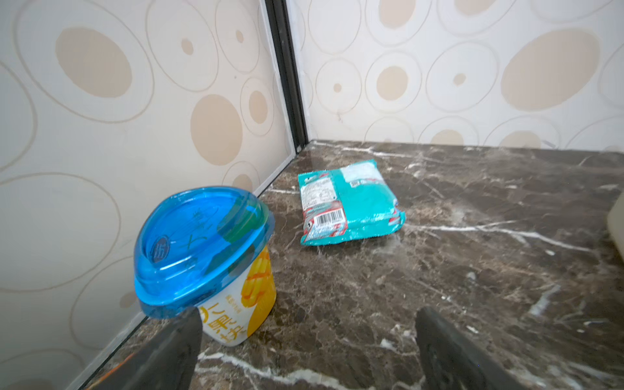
Determine the physical width of the teal snack packet.
(A) 0.12 meters (B) 0.21 meters (C) 0.39 meters
A
I'd like the distance from the camera to the teal snack packet.
(A) 0.51 meters (B) 0.27 meters
B
